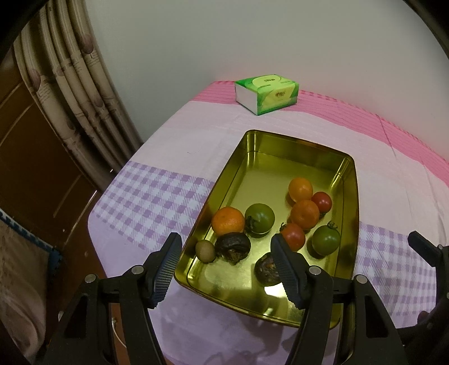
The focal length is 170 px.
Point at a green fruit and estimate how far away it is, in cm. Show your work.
Location: (259, 216)
Edge pixels: (259, 203), (259, 234)
Span in the image = 234 − 203 = 31 px
Real span ≈ 3.6 cm
Distance from the camera = focal length × real span ÷ span in the image = 170 × 3.6 ÷ 31 = 19.7 cm
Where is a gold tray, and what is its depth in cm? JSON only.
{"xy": [258, 174], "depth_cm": 26.1}
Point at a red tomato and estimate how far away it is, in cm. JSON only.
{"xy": [293, 235], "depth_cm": 17.6}
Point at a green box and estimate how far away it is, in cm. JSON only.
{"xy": [268, 93], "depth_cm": 32.0}
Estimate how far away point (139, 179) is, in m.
0.29
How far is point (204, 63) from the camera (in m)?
0.48
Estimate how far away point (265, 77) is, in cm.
35.0
